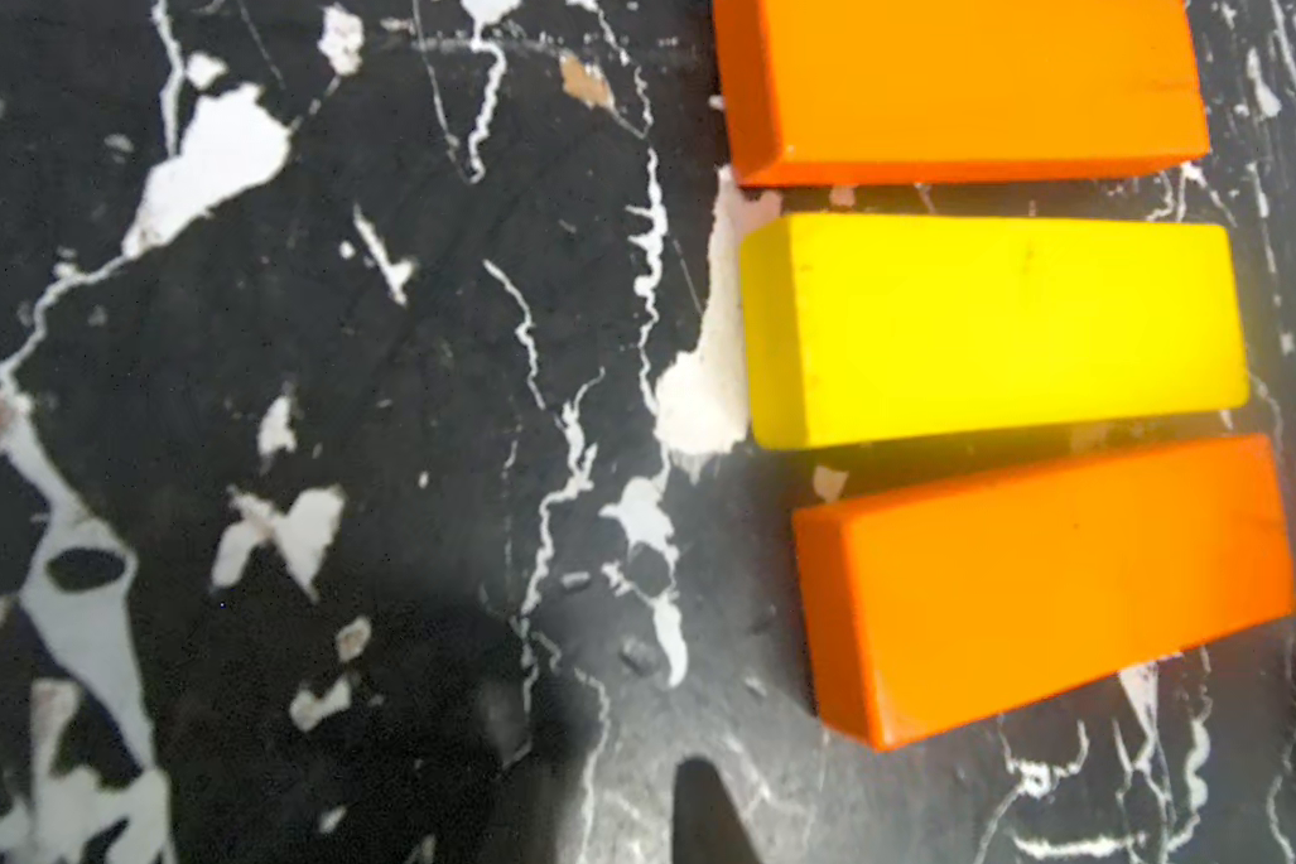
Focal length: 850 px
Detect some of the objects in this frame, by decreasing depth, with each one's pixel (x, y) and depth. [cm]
1. orange block: [939, 607]; 11.3 cm
2. yellow block: [858, 328]; 11.3 cm

